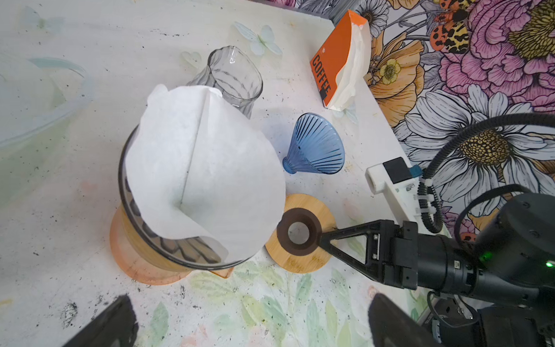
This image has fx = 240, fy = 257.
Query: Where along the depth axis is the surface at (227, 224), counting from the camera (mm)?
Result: 181 mm
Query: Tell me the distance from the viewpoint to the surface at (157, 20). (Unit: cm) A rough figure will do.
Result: 38 cm
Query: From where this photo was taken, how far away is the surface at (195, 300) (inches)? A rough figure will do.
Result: 10 in
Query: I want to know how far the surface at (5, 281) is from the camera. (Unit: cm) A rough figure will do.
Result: 18 cm
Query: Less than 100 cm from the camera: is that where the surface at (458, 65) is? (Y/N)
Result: Y
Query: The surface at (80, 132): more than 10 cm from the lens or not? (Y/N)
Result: Y
